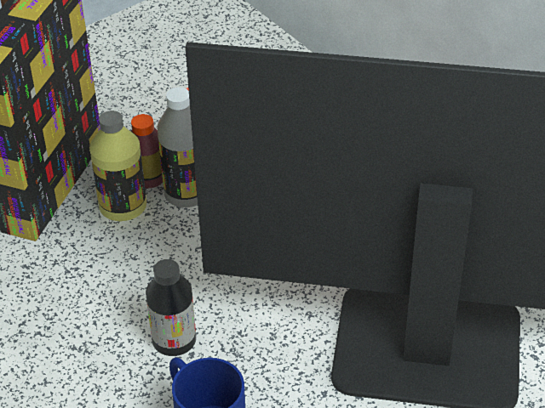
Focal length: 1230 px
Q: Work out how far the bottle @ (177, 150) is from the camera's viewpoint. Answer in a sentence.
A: That's 1.60 meters.
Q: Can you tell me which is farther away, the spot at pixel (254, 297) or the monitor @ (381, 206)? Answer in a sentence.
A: The spot at pixel (254, 297) is the more distant one.
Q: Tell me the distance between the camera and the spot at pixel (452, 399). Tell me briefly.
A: Maybe 1.43 meters.
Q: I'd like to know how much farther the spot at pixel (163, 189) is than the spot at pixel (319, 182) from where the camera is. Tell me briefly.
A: 0.36 meters farther.
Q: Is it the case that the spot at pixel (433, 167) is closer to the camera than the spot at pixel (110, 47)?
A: Yes
